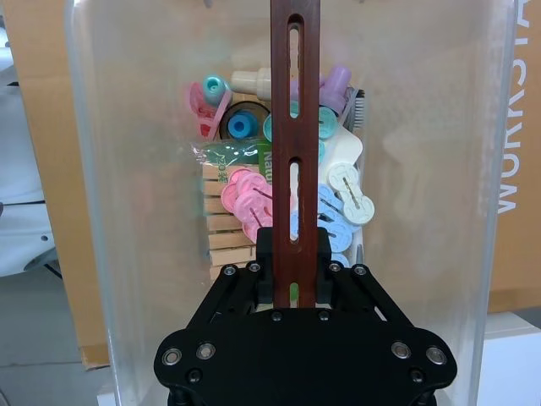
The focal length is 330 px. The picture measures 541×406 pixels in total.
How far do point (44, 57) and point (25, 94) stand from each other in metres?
0.040

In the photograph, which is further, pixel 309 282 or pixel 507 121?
pixel 507 121

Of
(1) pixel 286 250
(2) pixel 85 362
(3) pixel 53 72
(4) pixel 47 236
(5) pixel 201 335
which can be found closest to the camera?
(5) pixel 201 335

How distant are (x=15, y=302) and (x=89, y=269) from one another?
71.1 cm

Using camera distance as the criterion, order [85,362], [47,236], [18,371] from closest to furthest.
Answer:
[85,362], [47,236], [18,371]

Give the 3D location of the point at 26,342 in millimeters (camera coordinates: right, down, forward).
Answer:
(-647, 370, 879)

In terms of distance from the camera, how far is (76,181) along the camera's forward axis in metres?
0.337

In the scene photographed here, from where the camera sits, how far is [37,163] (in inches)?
13.02

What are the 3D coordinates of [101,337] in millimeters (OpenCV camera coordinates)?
(-188, 150, 369)

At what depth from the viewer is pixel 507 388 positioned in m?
0.392

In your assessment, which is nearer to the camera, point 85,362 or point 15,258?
point 85,362

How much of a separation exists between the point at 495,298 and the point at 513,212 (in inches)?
4.32

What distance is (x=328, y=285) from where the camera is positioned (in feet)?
0.495

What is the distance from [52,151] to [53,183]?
33 millimetres

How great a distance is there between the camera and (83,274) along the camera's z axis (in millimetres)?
355

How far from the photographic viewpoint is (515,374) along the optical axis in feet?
1.277

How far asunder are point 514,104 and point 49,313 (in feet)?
3.493

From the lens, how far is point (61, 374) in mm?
901

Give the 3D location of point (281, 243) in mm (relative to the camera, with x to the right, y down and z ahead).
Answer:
(6, 18, 150)

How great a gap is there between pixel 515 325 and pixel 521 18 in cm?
34.6

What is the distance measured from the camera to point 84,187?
33.9 cm

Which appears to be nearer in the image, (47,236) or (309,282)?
(309,282)

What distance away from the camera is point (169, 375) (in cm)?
10.2
